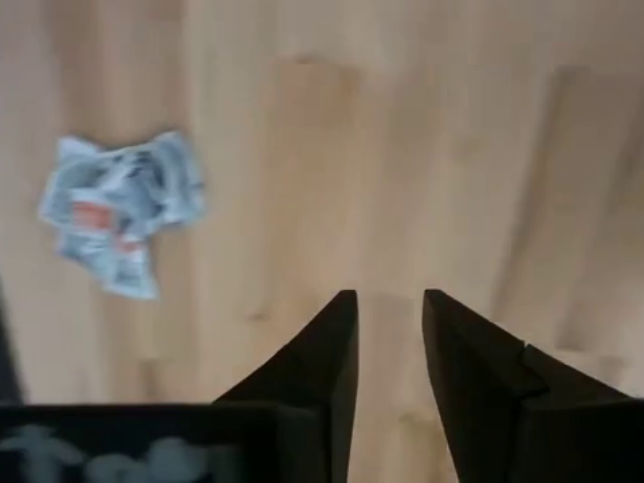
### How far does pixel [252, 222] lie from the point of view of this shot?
9.9 inches

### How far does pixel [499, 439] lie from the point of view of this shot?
2.5 inches

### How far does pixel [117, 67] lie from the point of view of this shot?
9.1 inches

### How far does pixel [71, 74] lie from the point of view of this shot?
9.4 inches

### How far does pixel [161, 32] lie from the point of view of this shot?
8.7 inches

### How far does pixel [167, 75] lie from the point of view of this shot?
9.0 inches

